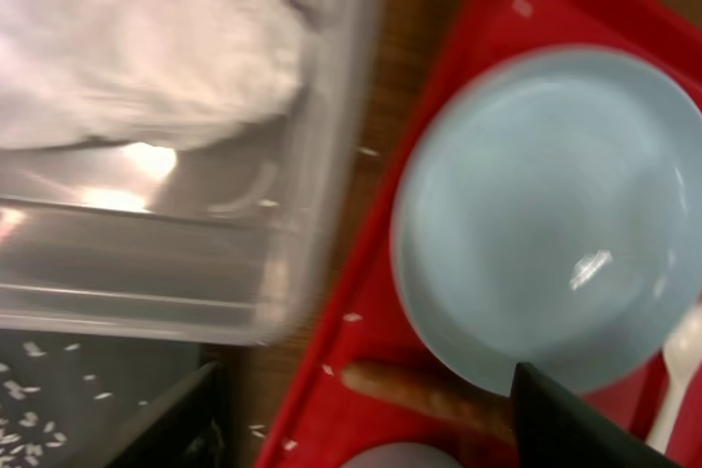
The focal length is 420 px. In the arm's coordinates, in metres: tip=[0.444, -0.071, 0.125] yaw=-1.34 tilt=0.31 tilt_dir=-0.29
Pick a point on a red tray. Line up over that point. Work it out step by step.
Red tray: at (349, 316)
Spot straight below the gripper: (334, 253)
Offset right in the image: about 0.007 m
Offset up in the image: about -0.036 m
Image right, in the arm's axes = (cos(yaw), sin(yaw)) = (cos(-1.34), sin(-1.34)) = (0.229, -0.973)
Image up, in the arm's axes = (-sin(yaw), cos(yaw)) = (0.973, 0.229)
Move = offset right * image right + offset up * image up = 0.007 * (0.229, -0.973) + (-0.036) * (0.973, 0.229) = (-0.033, -0.015) m
Target = tip + move = (0.444, -0.071) + (-0.033, -0.015) = (0.411, -0.086) m
Length of the move = sqrt((-0.033)^2 + (-0.015)^2) = 0.036 m
Already lined up (within 0.02 m)? 0.036 >= 0.02, so no
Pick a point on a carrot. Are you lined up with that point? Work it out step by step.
Carrot: at (425, 395)
Spot straight below the gripper: (334, 253)
Offset right in the image: about 0.047 m
Offset up in the image: about -0.076 m
Image right, in the arm's axes = (cos(yaw), sin(yaw)) = (cos(-1.34), sin(-1.34)) = (0.229, -0.973)
Image up, in the arm's axes = (-sin(yaw), cos(yaw)) = (0.973, 0.229)
Move = offset right * image right + offset up * image up = 0.047 * (0.229, -0.973) + (-0.076) * (0.973, 0.229) = (-0.063, -0.063) m
Target = tip + move = (0.444, -0.071) + (-0.063, -0.063) = (0.381, -0.134) m
Length of the move = sqrt((-0.063)^2 + (-0.063)^2) = 0.089 m
Lined up (within 0.02 m)? 0.089 >= 0.02, so no
